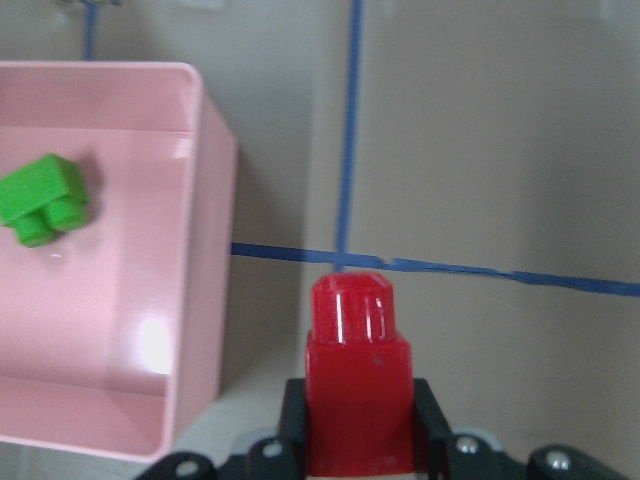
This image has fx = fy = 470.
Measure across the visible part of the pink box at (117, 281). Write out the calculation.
Physical size ≈ 24.1 cm
Edges: (117, 457), (118, 63)
Size in pixels = sqrt((118 - 117)^2 + (457 - 63)^2) = 394 px
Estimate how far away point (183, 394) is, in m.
0.285
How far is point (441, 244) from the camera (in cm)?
35.8
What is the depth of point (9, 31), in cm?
43.0
